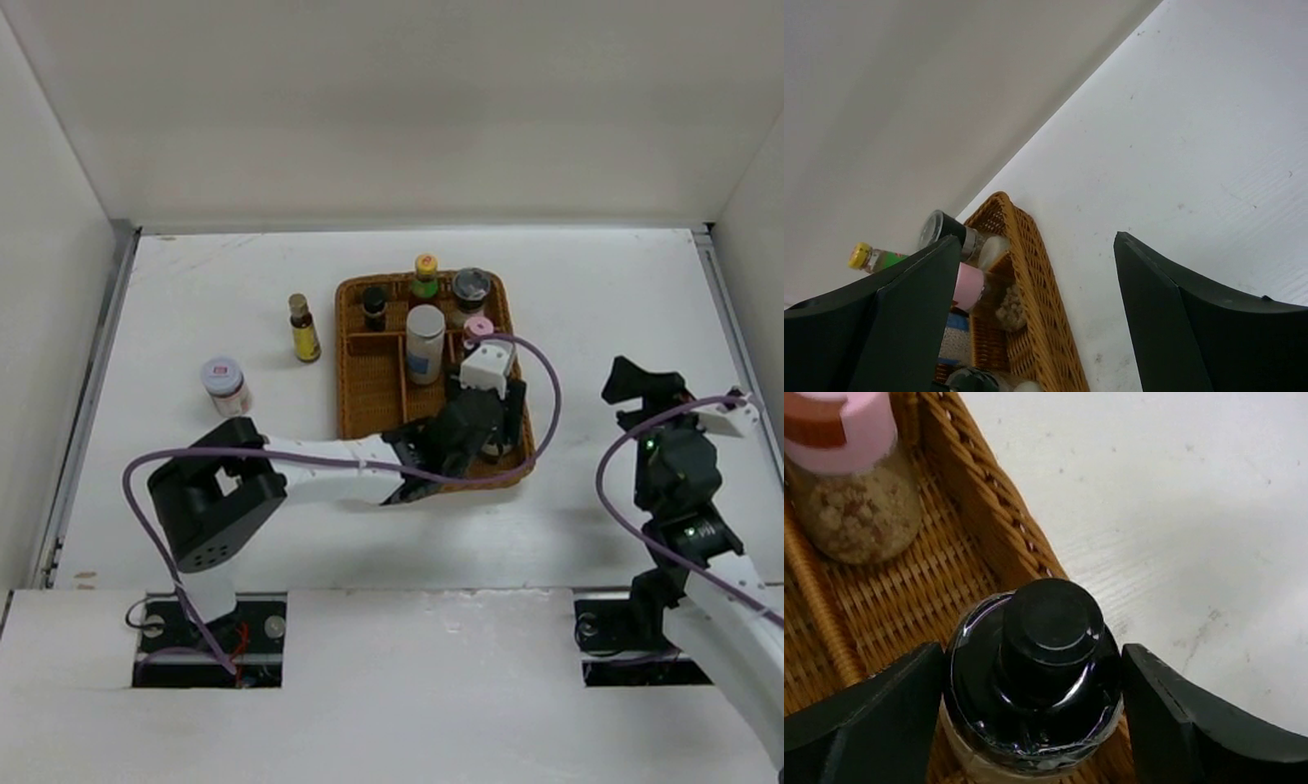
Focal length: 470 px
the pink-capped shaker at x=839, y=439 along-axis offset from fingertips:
0.078 metres
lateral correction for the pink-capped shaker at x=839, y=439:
left
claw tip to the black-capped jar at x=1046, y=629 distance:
0.042 metres
